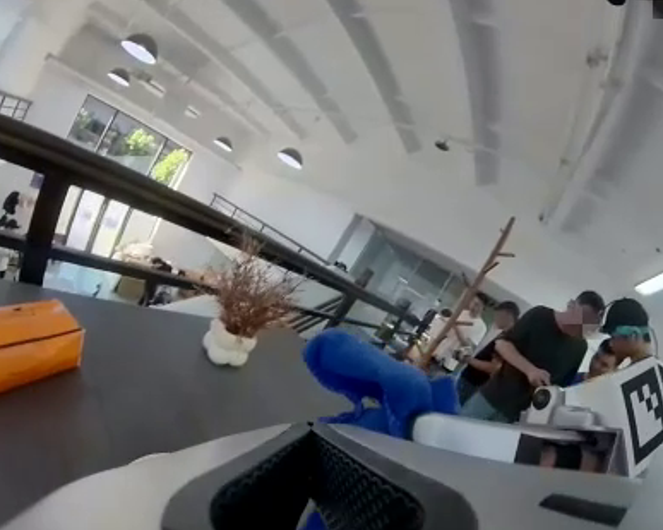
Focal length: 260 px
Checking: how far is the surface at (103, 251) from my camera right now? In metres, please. Around 5.326m
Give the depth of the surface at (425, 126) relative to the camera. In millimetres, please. Around 4038mm
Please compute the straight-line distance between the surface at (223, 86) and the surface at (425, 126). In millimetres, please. Around 4582mm
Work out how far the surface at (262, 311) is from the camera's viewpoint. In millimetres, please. Around 493mm
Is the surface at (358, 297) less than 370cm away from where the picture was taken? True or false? True
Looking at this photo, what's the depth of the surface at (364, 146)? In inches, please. Around 215.7in
